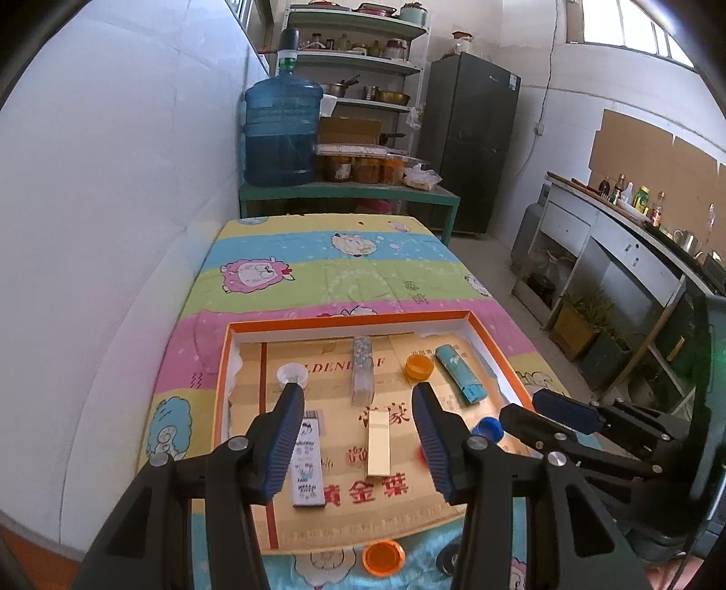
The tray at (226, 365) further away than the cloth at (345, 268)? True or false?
False
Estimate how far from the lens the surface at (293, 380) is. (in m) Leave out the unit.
0.256
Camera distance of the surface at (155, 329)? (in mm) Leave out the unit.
270
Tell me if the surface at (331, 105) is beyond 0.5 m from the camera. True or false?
True
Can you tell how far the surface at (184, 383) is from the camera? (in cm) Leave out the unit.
24.8
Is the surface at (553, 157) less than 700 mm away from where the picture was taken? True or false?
False
